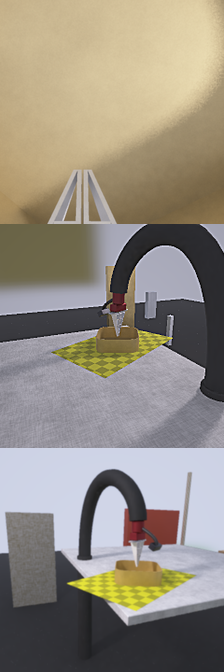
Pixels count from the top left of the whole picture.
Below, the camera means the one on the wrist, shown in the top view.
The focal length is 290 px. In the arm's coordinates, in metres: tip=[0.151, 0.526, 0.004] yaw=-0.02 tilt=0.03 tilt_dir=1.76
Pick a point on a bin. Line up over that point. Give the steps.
Bin: at (85, 109)
Going straight down, the gripper lands at: (83, 115)
Error right in the image ~ 0.002 m
Error up in the image ~ 0.003 m
Image right, in the arm's axes = (cos(yaw), sin(yaw)) = (cos(-0.02), sin(-0.02)) = (1.000, -0.020)
Image up, in the arm's axes = (-sin(yaw), cos(yaw)) = (0.020, 1.000)
Move = error right * image right + error up * image up = 0.002 * (1.000, -0.020) + 0.003 * (0.020, 1.000) = (0.002, 0.003) m
Target = tip + move = (0.151, 0.526) + (0.002, 0.003) = (0.153, 0.529) m
Distance to move = sqrt(0.002**2 + 0.003**2) = 0.004 m
Lined up already (within 0.02 m)? 0.004 < 0.02, so yes
